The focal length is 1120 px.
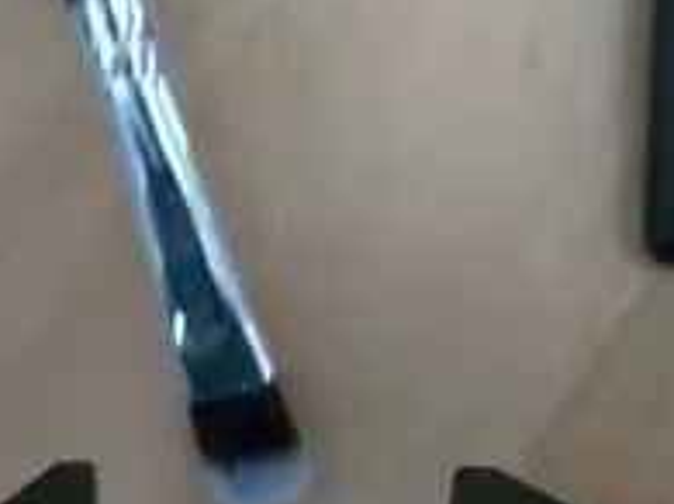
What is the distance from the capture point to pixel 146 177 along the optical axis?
0.367 ft

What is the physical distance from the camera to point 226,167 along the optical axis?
0.114m

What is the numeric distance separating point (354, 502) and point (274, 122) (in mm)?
41

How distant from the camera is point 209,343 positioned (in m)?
0.115

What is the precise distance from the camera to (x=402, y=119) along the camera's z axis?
0.116 m

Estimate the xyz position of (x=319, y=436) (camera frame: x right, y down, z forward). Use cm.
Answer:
(-0.2, 2.0, 11.8)

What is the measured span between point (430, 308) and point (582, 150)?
22 mm

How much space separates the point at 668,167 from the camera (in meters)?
0.116

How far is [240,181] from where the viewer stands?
0.115 meters

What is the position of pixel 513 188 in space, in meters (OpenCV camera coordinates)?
(0.017, -0.006, 0.118)

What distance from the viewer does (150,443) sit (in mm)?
116

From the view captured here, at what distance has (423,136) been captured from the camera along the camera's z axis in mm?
116

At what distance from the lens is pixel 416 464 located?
0.393ft

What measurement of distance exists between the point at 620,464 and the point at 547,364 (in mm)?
14

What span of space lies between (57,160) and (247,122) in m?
0.020

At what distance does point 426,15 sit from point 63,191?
0.132 feet

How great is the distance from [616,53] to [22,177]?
0.061 meters

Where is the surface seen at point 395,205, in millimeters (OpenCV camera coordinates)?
(6, -5, 117)
